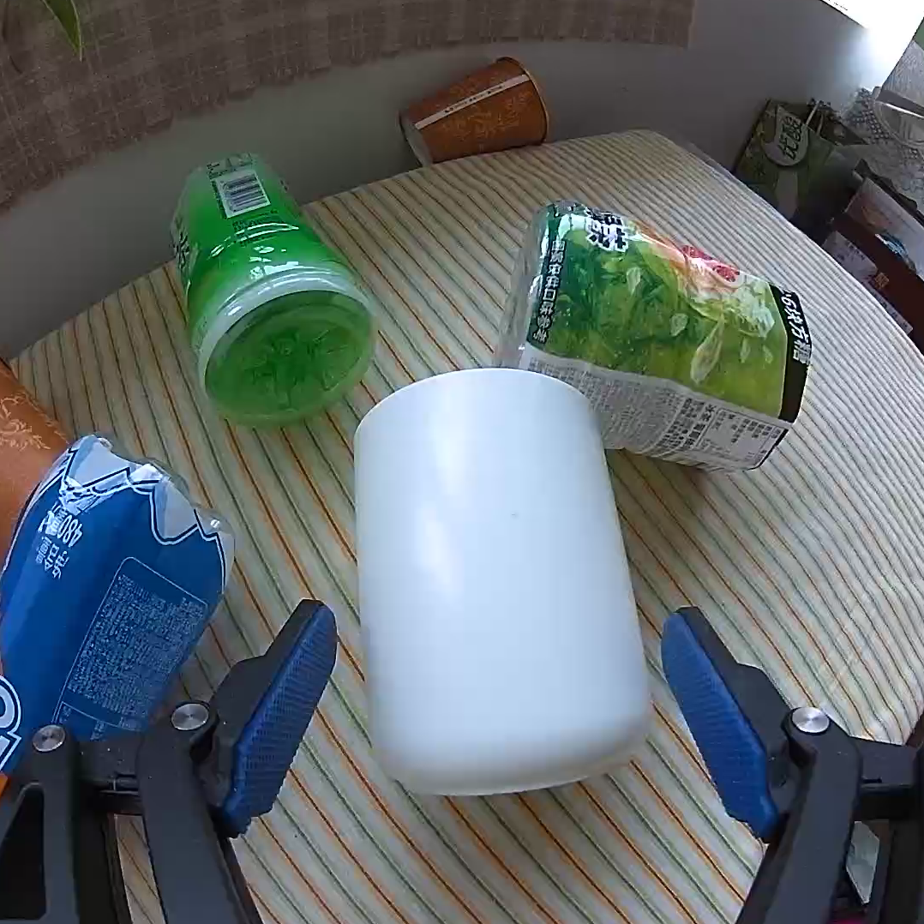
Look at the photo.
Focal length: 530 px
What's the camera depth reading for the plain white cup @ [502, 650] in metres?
0.100
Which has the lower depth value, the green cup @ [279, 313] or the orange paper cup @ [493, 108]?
green cup
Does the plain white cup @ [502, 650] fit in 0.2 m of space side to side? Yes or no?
Yes
